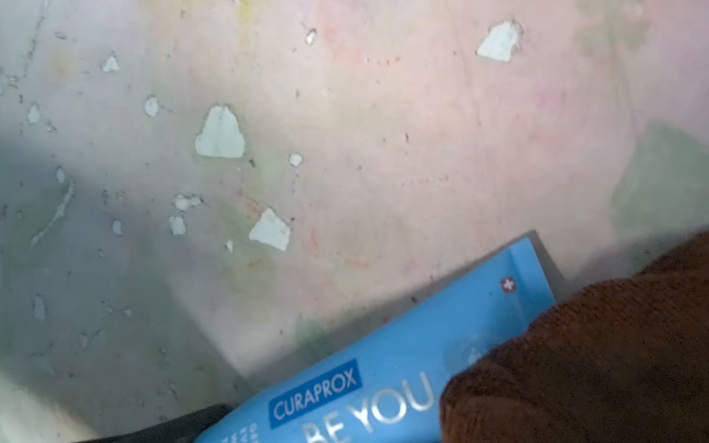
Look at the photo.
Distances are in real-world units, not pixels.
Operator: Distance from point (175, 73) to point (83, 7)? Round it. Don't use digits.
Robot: five centimetres
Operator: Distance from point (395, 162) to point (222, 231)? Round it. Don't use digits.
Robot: seven centimetres
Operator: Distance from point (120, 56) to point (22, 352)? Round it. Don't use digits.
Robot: fourteen centimetres
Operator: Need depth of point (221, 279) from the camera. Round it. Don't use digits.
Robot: eighteen centimetres
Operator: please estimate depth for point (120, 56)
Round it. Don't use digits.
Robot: nineteen centimetres
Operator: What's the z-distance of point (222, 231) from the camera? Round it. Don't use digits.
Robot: seventeen centimetres
